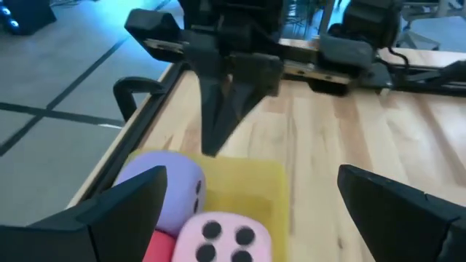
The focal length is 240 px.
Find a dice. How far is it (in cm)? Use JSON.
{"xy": [185, 195], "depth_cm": 24.1}
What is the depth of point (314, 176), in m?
0.336
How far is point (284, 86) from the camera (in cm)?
48.2
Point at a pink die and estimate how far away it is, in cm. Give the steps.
Position in the image: (222, 236)
Edges: (178, 236), (270, 236)
Span in the image = 270 - 178 = 92 px
Actual span ≈ 7.9 cm
Depth = focal length × actual span / span in the image = 240 × 7.9 / 92 = 20.6 cm
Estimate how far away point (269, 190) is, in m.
0.321
